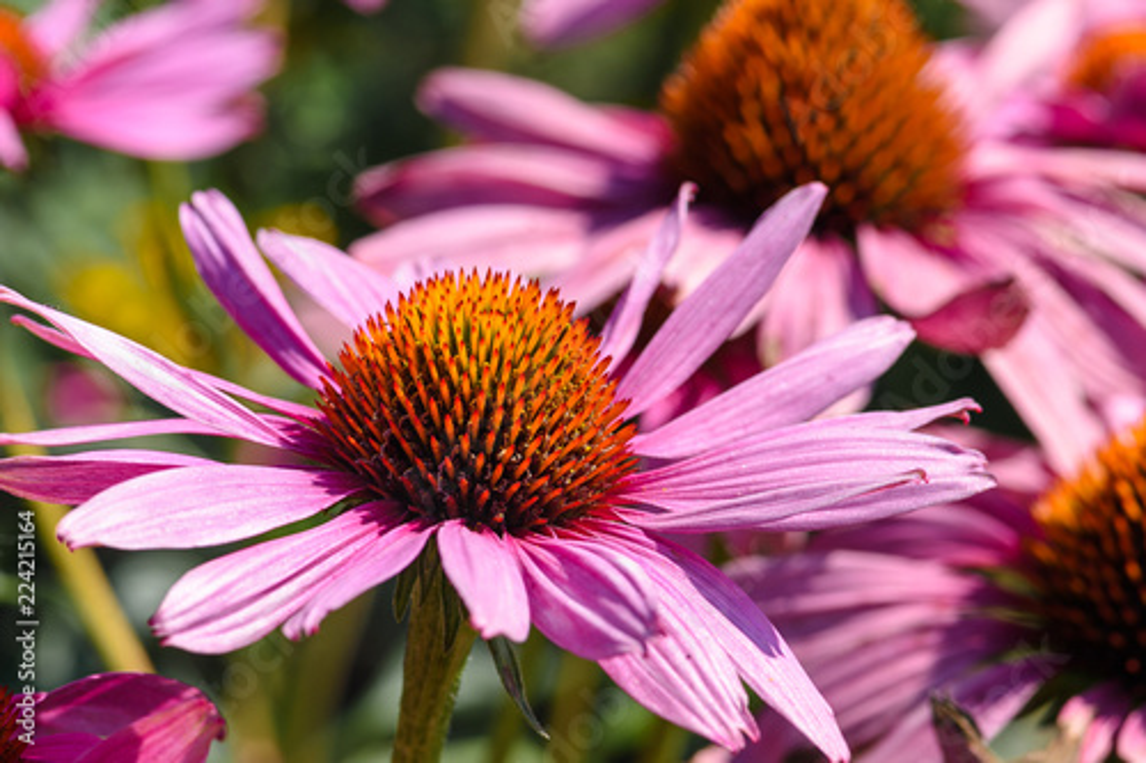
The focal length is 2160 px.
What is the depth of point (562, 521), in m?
0.242
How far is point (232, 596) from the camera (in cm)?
20.9
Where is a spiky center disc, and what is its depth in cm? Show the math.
Position in the image: (480, 406)
Edge pixels: (335, 370), (633, 459)
Apparent size = sqrt((633 - 335)^2 + (459 - 370)^2) = 311 px
Actual size: about 3.5 cm
Depth = focal length * actual size / apparent size = 2160 * 3.5 / 311 = 24.3 cm
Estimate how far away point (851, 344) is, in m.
0.254
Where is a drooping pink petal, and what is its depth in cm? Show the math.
Position in the image: (803, 480)
Edge pixels: (619, 498), (982, 461)
Apparent size = sqrt((982 - 619)^2 + (498 - 461)^2) = 365 px
Actual size: about 3.8 cm
Depth = focal length * actual size / apparent size = 2160 * 3.8 / 365 = 22.5 cm
